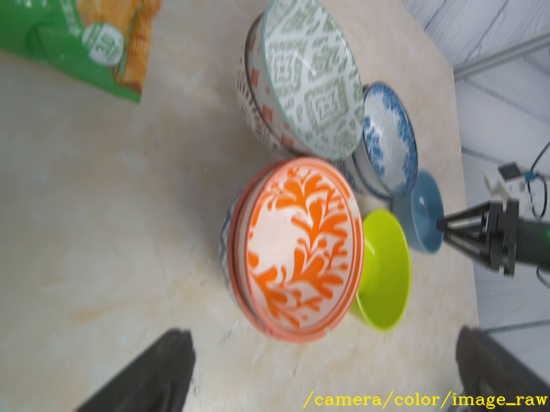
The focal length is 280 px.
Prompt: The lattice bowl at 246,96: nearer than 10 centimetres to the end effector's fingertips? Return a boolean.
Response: False

